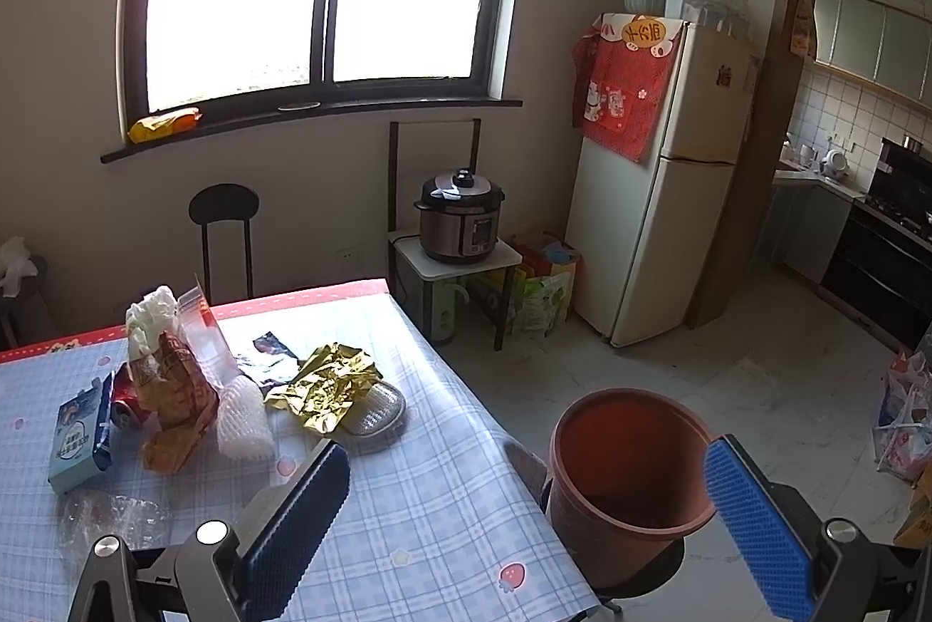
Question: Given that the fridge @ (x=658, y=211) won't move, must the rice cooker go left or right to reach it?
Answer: right

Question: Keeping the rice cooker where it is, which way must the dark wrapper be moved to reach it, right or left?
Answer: right

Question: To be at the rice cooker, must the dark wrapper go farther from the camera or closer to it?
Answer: farther

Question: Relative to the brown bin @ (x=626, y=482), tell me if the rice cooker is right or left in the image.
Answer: left

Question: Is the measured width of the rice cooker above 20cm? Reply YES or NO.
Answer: YES.

